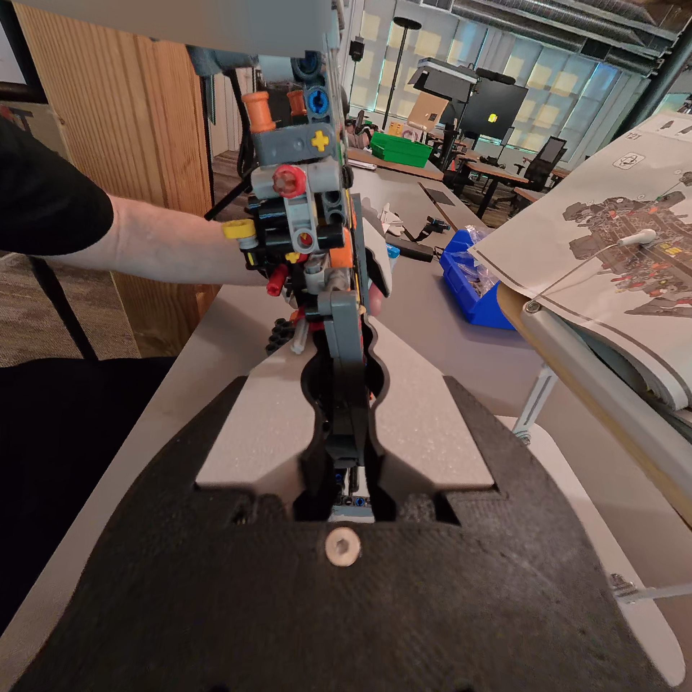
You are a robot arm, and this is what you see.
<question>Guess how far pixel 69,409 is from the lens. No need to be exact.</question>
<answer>Pixel 69,409 sits about 35 cm away.</answer>
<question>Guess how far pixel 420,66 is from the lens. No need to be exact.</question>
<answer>Pixel 420,66 sits about 147 cm away.</answer>
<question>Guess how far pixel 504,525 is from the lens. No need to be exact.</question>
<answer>Pixel 504,525 sits about 6 cm away.</answer>
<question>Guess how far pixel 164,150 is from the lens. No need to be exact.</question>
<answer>Pixel 164,150 sits about 49 cm away.</answer>
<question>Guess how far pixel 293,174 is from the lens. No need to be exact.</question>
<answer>Pixel 293,174 sits about 8 cm away.</answer>
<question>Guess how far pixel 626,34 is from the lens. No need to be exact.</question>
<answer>Pixel 626,34 sits about 467 cm away.</answer>
